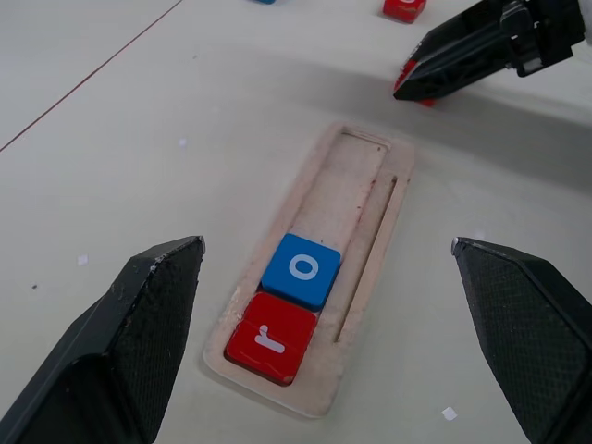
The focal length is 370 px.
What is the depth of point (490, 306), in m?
0.08
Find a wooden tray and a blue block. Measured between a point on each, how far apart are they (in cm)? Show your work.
Wooden tray: pixel (344, 201), depth ≈ 20.8 cm
Blue block: pixel (301, 272), depth ≈ 17.5 cm
Difference across the image ≈ 4.4 cm
Depth difference = 20.8 - 17.5 = 3.3 cm
Distance = √(difference across the image² + depth difference²) = √(4.4² + 3.3²) = 5.5 cm
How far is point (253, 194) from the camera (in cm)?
21.0
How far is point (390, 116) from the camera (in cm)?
25.0
